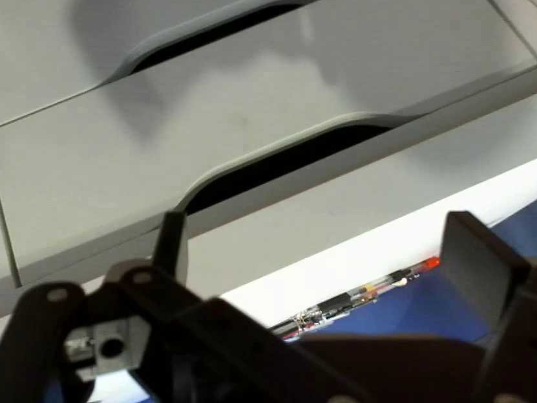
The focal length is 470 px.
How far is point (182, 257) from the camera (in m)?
0.140
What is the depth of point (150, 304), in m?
0.104
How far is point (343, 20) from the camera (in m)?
0.307
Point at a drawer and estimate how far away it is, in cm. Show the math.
Pixel: (379, 54)
Edge pixels: (2, 209), (488, 3)
Span in pixels = sqrt((488 - 2)^2 + (209 - 3)^2) = 528 px
True span: about 32.4 cm
Distance from the camera = focal length * true span / span in pixels = 470 * 32.4 / 528 = 28.8 cm
